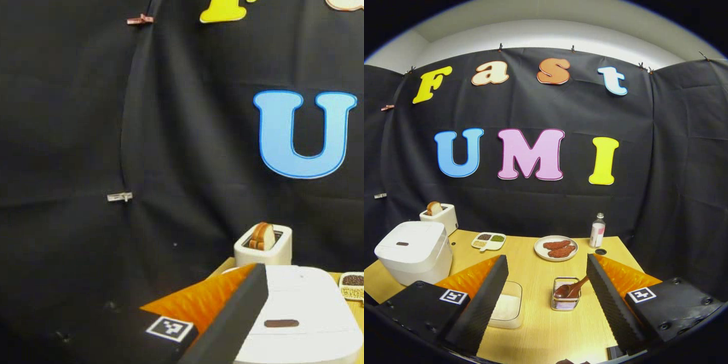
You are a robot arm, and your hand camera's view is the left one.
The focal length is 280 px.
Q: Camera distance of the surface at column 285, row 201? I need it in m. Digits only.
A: 0.830
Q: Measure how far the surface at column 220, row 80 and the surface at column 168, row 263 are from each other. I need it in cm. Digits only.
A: 81.4
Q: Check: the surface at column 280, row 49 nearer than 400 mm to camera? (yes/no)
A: No.
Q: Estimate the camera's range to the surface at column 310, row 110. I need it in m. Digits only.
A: 0.725
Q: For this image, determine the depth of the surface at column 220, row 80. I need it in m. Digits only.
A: 0.865
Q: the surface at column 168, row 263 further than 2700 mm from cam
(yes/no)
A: No.
